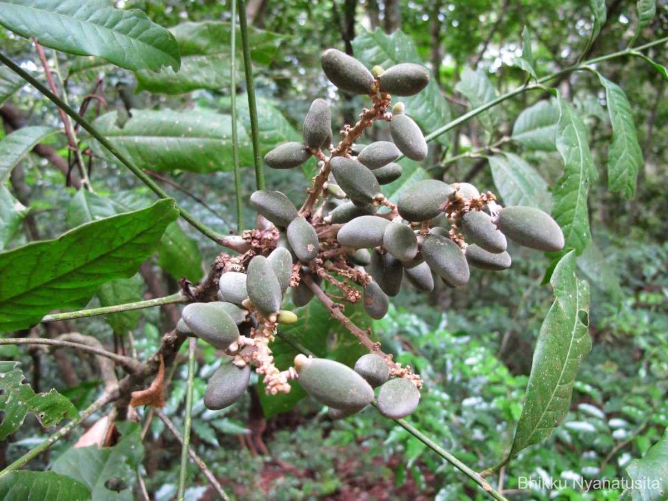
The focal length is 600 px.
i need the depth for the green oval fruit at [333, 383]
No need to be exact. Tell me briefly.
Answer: Around 20 centimeters.
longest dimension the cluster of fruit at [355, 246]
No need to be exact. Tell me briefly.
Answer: Looks like 15 centimeters.
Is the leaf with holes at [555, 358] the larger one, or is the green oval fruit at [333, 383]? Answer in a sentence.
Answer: The leaf with holes is physically larger.
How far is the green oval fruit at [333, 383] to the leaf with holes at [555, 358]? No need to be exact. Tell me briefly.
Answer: Straight line: 12 centimeters.
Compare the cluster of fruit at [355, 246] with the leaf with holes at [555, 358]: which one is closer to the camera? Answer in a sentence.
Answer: The cluster of fruit is closer to the camera.
